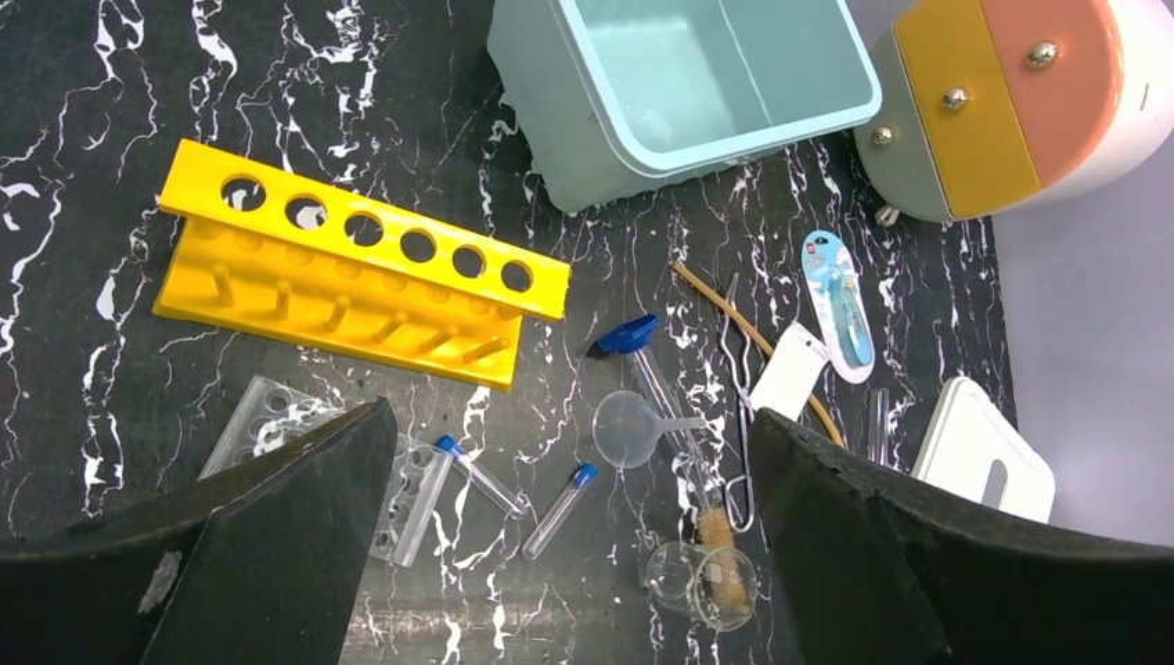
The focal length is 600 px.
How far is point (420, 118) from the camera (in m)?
0.469
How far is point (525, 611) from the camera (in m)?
0.434
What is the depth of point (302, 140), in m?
0.425
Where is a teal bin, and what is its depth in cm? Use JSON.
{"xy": [662, 89], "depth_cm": 58.4}
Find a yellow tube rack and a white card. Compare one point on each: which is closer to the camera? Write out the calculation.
Yellow tube rack: at (255, 283), depth ≈ 37.9 cm
White card: at (800, 353), depth ≈ 58.6 cm
Compare the depths: 37.9 < 58.6
Answer: yellow tube rack
